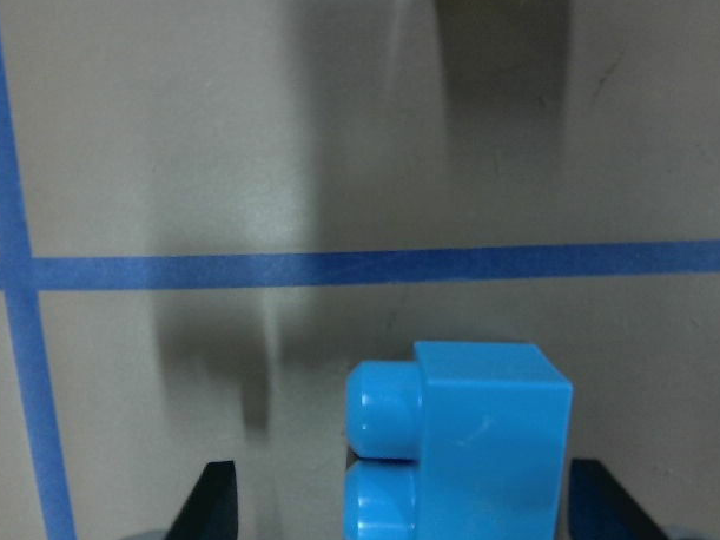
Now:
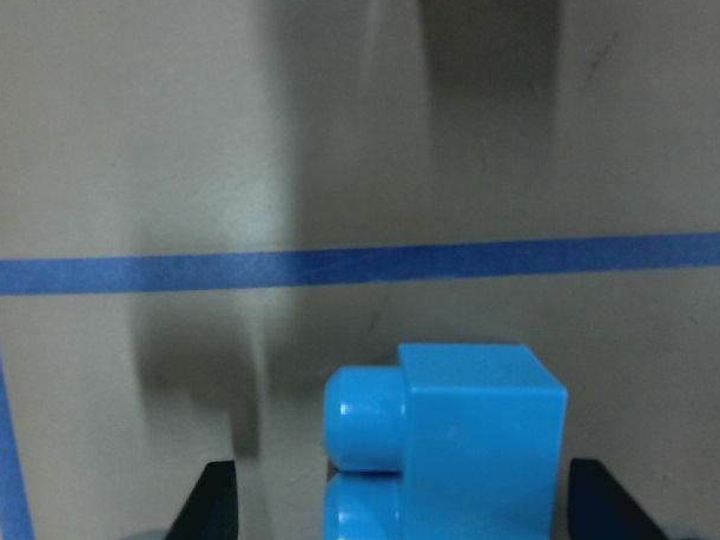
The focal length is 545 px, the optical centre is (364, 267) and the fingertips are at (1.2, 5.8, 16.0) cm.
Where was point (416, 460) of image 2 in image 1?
[432, 449]
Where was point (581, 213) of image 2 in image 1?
[588, 221]
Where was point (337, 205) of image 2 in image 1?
[359, 211]
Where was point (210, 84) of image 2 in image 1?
[244, 97]
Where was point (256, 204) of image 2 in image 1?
[284, 209]
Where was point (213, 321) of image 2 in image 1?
[242, 317]
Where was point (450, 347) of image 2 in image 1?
[463, 344]
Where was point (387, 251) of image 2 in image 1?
[405, 254]
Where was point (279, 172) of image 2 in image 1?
[306, 179]
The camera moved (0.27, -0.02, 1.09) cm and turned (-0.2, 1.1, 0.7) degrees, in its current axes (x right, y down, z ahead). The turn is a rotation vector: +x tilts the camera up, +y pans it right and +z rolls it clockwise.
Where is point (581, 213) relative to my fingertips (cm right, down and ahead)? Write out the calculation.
Match in image 1: (588, 221)
Lens distortion: small
With the camera's turn undone = (588, 221) rotated by (0.2, -1.1, -0.7) degrees = (575, 217)
Shift in x = 575 − 581 = -6 px, too small to triangulate
Estimated depth ≈ 15.4 cm
Right of the camera = (x − centre x) × depth ÷ focal length = (581 − 364) × 15.4 ÷ 545 = 6.1 cm
Down from the camera = (y − centre y) × depth ÷ focal length = (213 − 267) × 15.4 ÷ 545 = -1.5 cm
Offset = (right, down, depth) − fingertips = (6.1, -1.5, 15.4) − (1.2, 5.8, 16.0) = (4.9, -7.3, -0.6) cm
Would closing now pinch that exact spot? no
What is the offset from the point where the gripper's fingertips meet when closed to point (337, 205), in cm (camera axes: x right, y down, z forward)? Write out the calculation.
Match in image 1: (359, 211)
Lens distortion: small
With the camera's turn undone = (359, 211) rotated by (0.2, -1.1, -0.7) degrees = (348, 209)
Shift in x = 348 − 337 = 11 px
Pixels from centre = 348 − 364 = -16 px
Depth = (focal length × move right − pixels from centre × move ahead) ÷ shift = (545 × 0.27 − (-16) × 1.09) ÷ 11 = (147.15 − (-17.44)) ÷ 11 = 164.59 ÷ 11 = 15.0 cm
Right of the camera = (x − centre x) × depth ÷ focal length = (337 − 364) × 15.0 ÷ 545 = -0.7 cm
Down from the camera = (y − centre y) × depth ÷ focal length = (205 − 267) × 15.0 ÷ 545 = -1.7 cm
Offset = (right, down, depth) − fingertips = (-0.7, -1.7, 15.0) − (1.2, 5.8, 16.0) = (-1.9, -7.5, -1.0) cm
Would closing now pinch that exact spot? no
